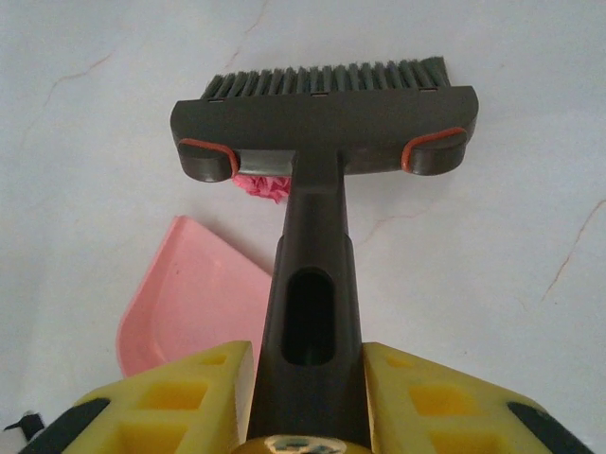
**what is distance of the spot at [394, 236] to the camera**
0.239 m

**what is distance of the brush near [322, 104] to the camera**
0.175 m

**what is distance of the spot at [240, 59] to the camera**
0.276 m

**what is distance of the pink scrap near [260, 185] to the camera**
0.254 m

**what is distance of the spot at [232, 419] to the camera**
0.070 m

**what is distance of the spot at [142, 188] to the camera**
0.306 m

